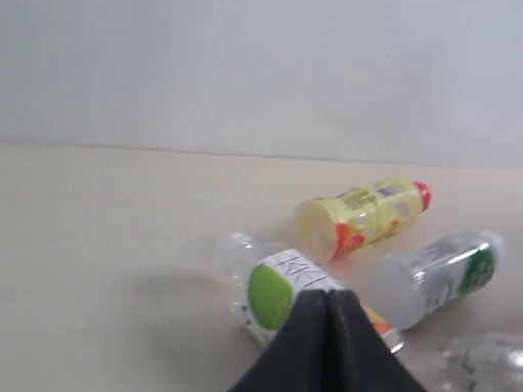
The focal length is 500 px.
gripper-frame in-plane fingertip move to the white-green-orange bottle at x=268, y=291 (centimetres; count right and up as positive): (-4.3, -12.6)
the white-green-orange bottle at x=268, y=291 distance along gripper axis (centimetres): 22.1
